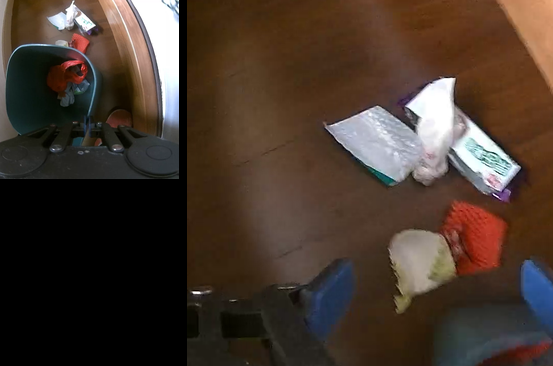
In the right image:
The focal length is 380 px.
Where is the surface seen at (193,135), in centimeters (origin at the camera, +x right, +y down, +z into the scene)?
(-24.3, -6.1, 48.1)

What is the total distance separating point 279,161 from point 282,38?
7.01 inches

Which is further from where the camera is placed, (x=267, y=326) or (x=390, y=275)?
(x=390, y=275)

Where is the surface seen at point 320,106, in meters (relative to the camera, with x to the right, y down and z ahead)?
(-0.067, -0.100, 0.499)

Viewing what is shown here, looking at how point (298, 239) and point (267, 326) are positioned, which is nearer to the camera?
point (267, 326)

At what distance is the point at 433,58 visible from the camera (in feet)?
1.72

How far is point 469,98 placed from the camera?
0.52 meters

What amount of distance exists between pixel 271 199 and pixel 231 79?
176 millimetres

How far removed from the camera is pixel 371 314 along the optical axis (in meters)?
0.46

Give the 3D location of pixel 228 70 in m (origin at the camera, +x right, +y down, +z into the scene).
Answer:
(-0.203, -0.152, 0.497)

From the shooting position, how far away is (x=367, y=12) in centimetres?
52.6

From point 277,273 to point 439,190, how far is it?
0.769ft

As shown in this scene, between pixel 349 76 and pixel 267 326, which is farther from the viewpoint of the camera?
pixel 349 76

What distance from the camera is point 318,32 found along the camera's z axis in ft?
1.70

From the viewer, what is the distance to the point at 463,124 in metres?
0.47

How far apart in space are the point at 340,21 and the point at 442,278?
383 millimetres

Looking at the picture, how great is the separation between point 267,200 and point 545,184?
0.38 metres

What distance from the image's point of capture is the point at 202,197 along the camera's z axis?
0.47 m

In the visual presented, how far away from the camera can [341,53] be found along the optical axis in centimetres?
51.3

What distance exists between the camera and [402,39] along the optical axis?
524 mm

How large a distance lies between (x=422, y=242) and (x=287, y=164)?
19.8 centimetres
